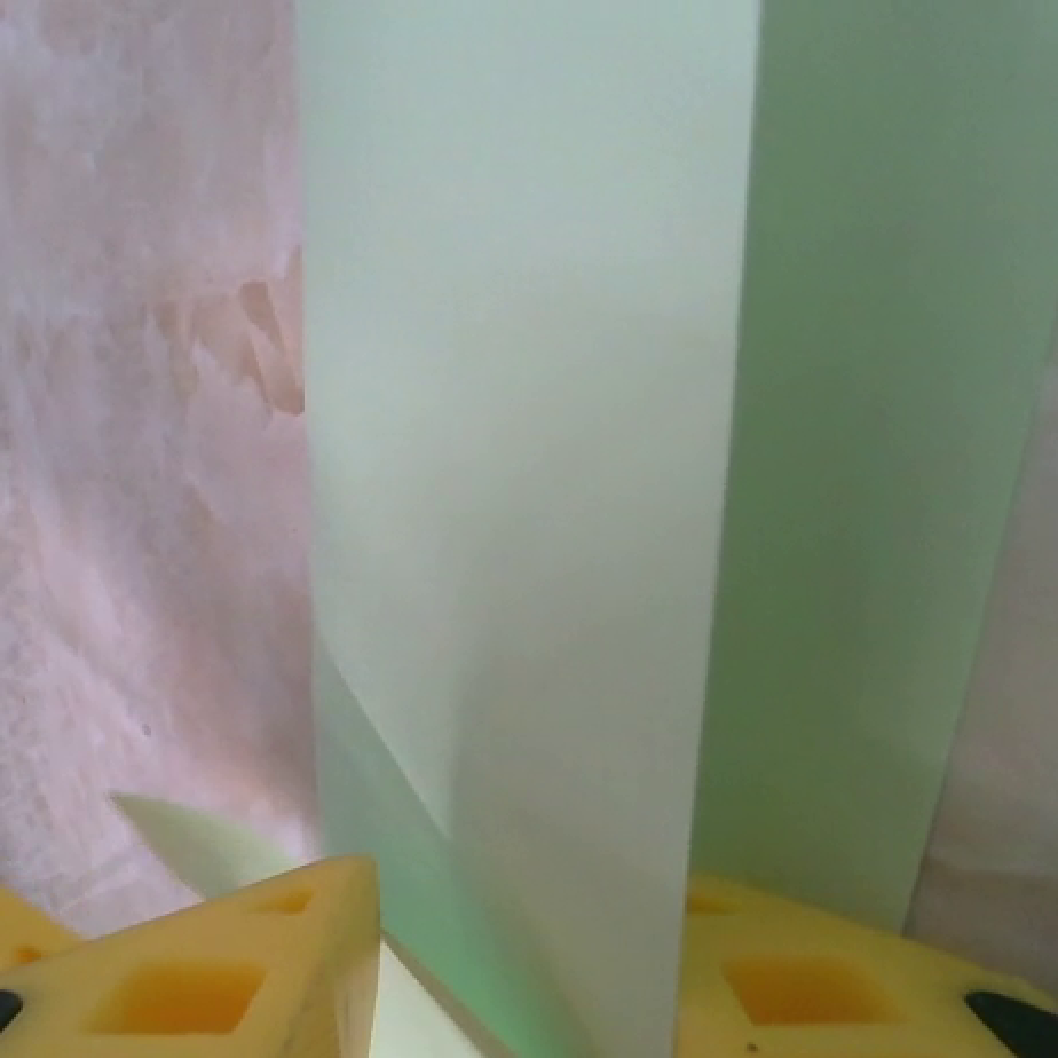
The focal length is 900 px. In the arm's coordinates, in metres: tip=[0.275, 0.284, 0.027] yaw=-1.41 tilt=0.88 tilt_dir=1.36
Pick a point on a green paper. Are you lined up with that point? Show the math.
Green paper: pixel (926, 131)
Where the gripper would land if lowered vertically: (608, 845)
Gap right in the image ≈ 0.033 m
Gap up in the image ≈ 0.071 m
Image right, in the arm's axes = (cos(yaw), sin(yaw)) = (cos(-1.41), sin(-1.41)) = (0.160, -0.987)
Image up, in the arm's axes = (-sin(yaw), cos(yaw)) = (0.987, 0.160)
Move = gap right * image right + gap up * image up = 0.033 * (0.160, -0.987) + 0.071 * (0.987, 0.160) = (0.075, -0.021) m
New position = tip + move = (0.275, 0.284) + (0.075, -0.021) = (0.350, 0.263) m
Length of the move = sqrt(0.075^2 + (-0.021)^2) = 0.078 m
Lined up (within 0.02 m)? 0.078 >= 0.02, so no
